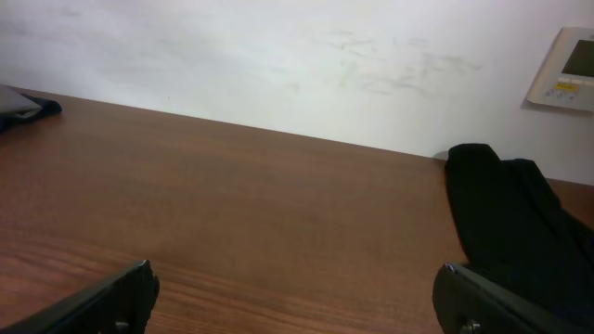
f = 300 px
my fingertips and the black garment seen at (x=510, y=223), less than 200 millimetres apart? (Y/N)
N
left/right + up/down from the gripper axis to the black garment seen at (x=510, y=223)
right 301 millimetres and down 174 millimetres
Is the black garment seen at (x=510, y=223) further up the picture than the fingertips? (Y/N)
Y
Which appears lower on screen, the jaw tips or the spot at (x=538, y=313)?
the spot at (x=538, y=313)
